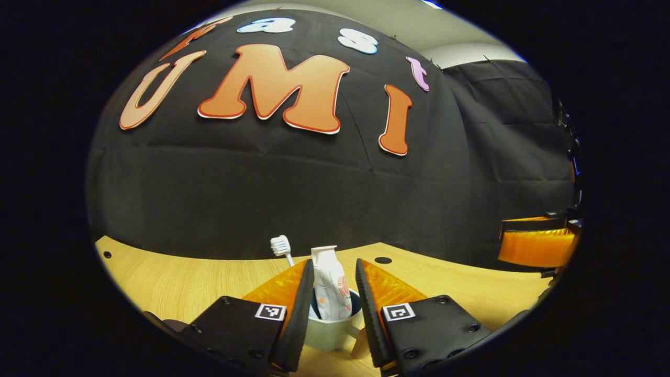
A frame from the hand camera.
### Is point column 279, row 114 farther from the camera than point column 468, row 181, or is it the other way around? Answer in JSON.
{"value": "point column 468, row 181"}

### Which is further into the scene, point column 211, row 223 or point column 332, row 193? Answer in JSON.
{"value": "point column 332, row 193"}

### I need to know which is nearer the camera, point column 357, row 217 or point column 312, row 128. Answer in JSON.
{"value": "point column 312, row 128"}

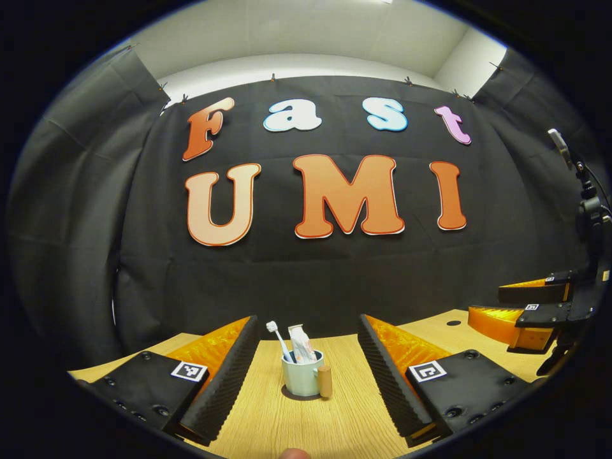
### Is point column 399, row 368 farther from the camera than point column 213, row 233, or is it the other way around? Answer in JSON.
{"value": "point column 213, row 233"}

